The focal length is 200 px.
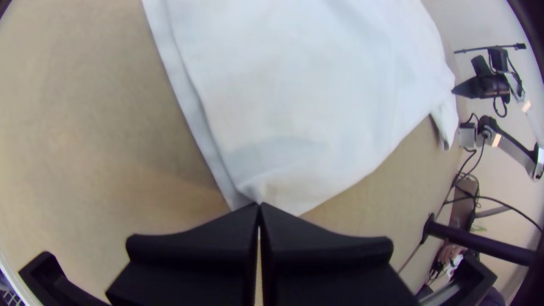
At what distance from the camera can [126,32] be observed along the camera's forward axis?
88mm

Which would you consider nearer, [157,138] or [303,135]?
[157,138]

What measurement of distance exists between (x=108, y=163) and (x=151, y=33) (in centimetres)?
8.8

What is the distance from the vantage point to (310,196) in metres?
0.140

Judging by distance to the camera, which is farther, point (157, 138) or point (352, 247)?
point (157, 138)

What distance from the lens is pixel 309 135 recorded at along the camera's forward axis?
13.5 cm

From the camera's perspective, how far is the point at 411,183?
0.204 m

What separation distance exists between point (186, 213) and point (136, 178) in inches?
1.51

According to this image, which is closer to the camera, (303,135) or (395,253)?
(303,135)

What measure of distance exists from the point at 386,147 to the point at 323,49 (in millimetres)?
111

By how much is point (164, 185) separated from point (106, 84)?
0.076m

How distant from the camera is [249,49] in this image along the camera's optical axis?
0.118 meters

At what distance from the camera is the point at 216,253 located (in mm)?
38

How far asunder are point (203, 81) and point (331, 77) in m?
0.099

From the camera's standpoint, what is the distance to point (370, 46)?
15.5cm

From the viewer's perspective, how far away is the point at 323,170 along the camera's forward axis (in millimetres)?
137

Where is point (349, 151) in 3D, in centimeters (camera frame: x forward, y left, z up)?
(14.7, -7.5, 0.4)

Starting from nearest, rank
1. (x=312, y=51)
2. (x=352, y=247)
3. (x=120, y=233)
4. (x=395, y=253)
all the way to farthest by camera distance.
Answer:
(x=352, y=247) → (x=120, y=233) → (x=312, y=51) → (x=395, y=253)

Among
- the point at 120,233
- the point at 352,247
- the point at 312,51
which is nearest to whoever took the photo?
the point at 352,247

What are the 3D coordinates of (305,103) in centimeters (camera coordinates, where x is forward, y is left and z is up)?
(13.4, -3.4, 3.8)

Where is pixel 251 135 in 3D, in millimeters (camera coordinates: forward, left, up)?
(123, 4, 13)

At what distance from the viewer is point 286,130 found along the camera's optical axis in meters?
0.130

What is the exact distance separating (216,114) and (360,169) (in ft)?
0.417
